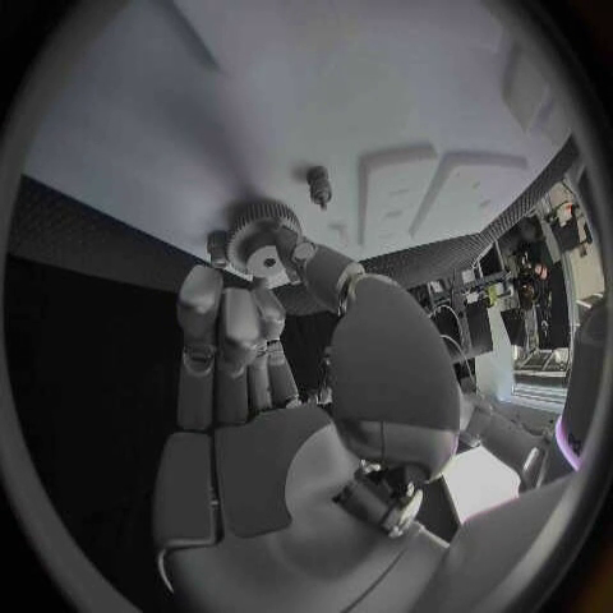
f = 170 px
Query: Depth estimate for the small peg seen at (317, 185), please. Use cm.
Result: 9.1 centimetres, roughly.
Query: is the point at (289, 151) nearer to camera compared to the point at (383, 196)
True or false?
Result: True.
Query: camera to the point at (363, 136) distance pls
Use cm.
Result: About 7.3 centimetres.
